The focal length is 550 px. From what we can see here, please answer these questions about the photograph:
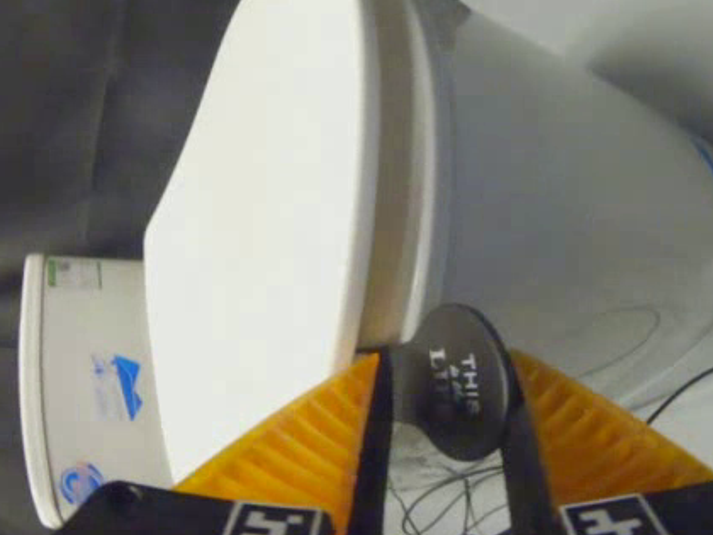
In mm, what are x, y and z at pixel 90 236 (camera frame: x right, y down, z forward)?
(-651, -47, 1227)

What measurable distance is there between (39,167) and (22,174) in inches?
1.89

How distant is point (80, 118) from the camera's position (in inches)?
37.06

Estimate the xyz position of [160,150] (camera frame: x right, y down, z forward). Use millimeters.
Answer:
(-421, -259, 1082)

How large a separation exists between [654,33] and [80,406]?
0.76 metres

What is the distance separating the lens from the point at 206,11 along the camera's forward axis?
84.0cm

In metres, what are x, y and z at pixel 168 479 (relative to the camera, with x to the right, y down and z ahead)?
(-0.182, 0.240, 0.459)

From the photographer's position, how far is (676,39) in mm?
456

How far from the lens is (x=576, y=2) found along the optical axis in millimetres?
584

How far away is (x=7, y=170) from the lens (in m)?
0.97

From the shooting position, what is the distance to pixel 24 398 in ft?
1.51

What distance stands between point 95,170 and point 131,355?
2.265ft

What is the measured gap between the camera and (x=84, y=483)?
0.42m

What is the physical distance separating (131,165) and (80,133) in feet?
0.49

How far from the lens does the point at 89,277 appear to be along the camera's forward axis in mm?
599

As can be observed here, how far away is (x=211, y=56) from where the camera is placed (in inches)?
36.57
